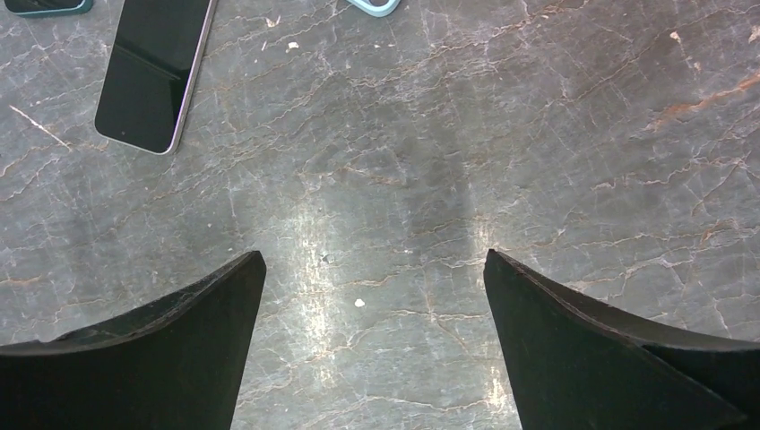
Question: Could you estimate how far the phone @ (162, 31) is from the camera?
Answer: About 11.9 in.

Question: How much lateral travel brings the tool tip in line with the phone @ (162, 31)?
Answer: 6.6 in left.

